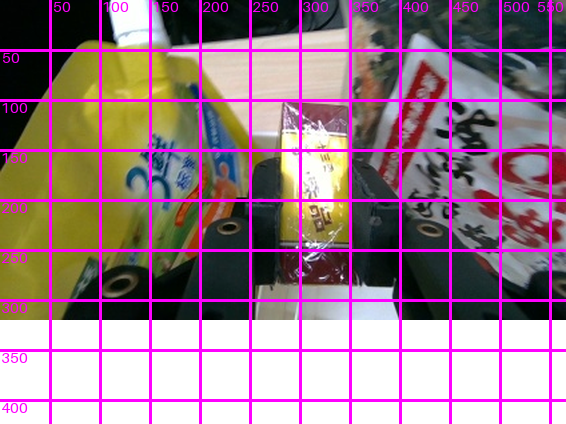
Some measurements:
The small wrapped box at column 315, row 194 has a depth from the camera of 3.7 inches.
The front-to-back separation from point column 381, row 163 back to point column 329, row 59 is 7.7 inches.
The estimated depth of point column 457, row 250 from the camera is 2.5 inches.
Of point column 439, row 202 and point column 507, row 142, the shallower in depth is point column 507, row 142.
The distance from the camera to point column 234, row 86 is 14.8 inches.
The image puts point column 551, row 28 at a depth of 2.6 inches.
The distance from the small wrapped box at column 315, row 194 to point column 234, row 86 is 12.2 inches.
